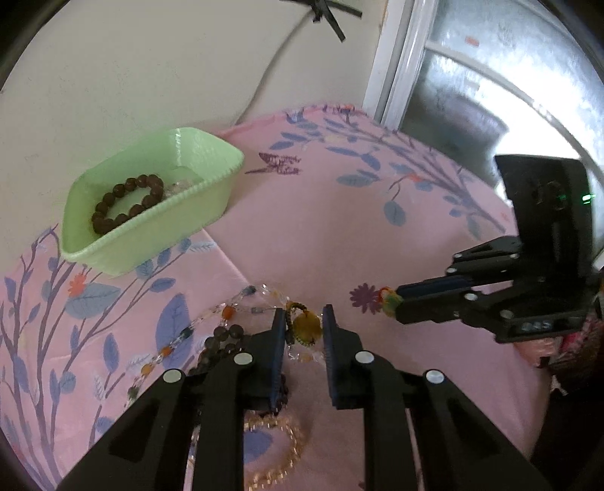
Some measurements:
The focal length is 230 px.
- foreground pick, the surface at (x=311, y=222) vs the surface at (x=191, y=275): surface at (x=191, y=275)
- deeper object, the surface at (x=484, y=314) vs the surface at (x=162, y=308): surface at (x=162, y=308)
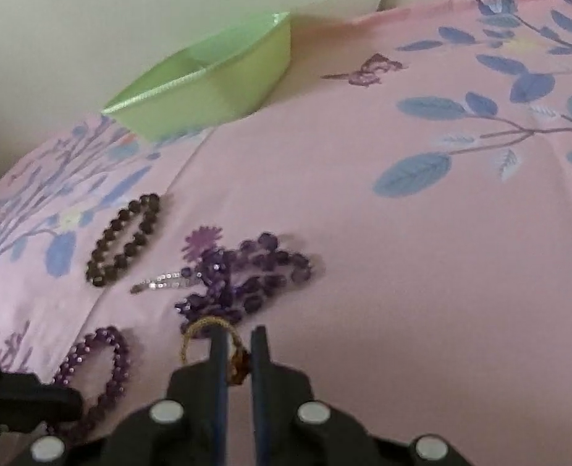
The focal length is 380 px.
- foreground pick, the surface at (x=192, y=133) vs the surface at (x=343, y=228): surface at (x=343, y=228)
- deeper object, the surface at (x=518, y=78) vs the surface at (x=218, y=409): surface at (x=518, y=78)
